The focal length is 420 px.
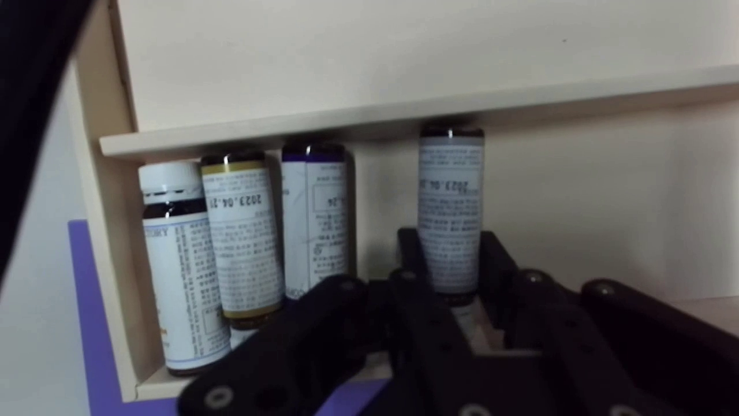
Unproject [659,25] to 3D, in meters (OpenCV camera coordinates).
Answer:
(0.111, -0.071, 0.164)

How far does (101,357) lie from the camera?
179 millimetres

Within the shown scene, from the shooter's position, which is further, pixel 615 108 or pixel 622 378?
pixel 615 108

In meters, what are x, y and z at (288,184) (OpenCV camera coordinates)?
(-0.030, -0.009, 0.150)

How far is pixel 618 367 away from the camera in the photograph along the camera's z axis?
82 millimetres

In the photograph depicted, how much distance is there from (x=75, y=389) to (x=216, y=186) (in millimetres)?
116

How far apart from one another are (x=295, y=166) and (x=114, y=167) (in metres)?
0.07

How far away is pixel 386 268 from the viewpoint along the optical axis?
6.90 inches

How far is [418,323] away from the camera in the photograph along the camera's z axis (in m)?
0.10

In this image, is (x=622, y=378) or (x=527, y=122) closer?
(x=622, y=378)

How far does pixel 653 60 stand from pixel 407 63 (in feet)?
0.31

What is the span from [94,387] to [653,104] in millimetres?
254

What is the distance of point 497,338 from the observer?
15.9cm

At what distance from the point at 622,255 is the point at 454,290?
0.08 m

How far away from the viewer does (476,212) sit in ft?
0.50

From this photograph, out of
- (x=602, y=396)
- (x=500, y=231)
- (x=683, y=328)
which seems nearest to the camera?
(x=602, y=396)

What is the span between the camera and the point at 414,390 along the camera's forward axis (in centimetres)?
8.4

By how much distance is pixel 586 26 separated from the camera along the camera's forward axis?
0.538 ft

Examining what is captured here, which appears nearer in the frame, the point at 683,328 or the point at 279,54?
the point at 683,328

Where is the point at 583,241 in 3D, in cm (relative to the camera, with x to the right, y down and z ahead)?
(8.6, 1.3, 17.3)

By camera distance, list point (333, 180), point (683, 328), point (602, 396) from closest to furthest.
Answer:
point (602, 396), point (683, 328), point (333, 180)

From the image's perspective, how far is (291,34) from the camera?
0.17m

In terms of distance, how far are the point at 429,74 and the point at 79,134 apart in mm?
126
